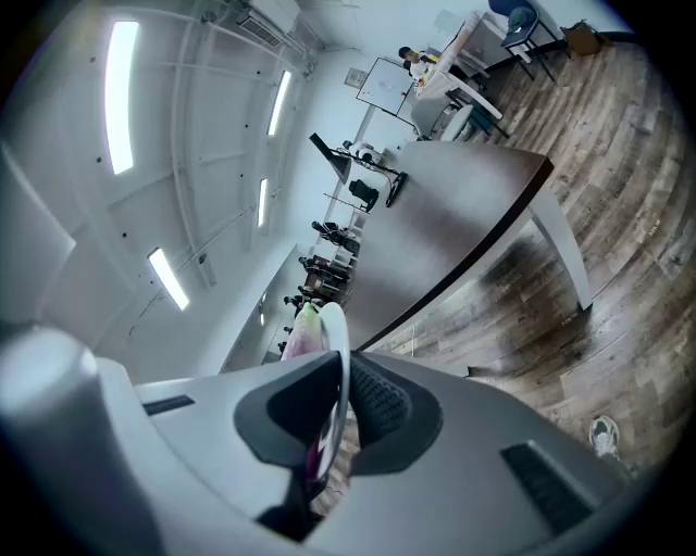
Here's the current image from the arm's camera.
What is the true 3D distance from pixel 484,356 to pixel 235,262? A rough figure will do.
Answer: 536 cm
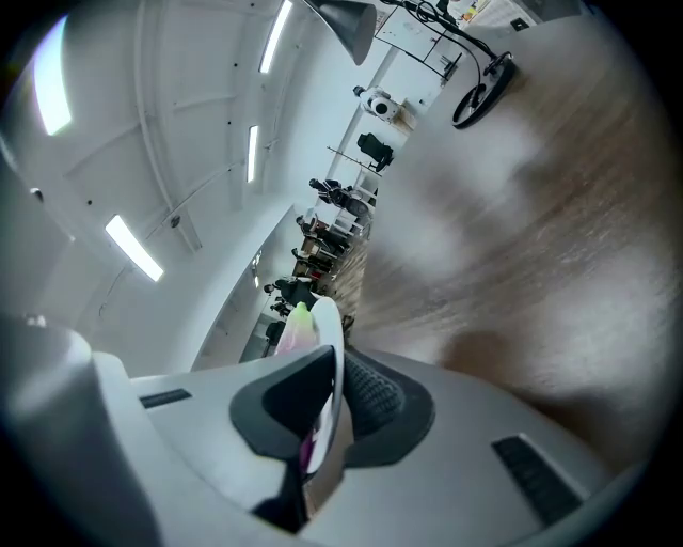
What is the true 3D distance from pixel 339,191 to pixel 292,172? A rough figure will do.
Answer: 212 cm
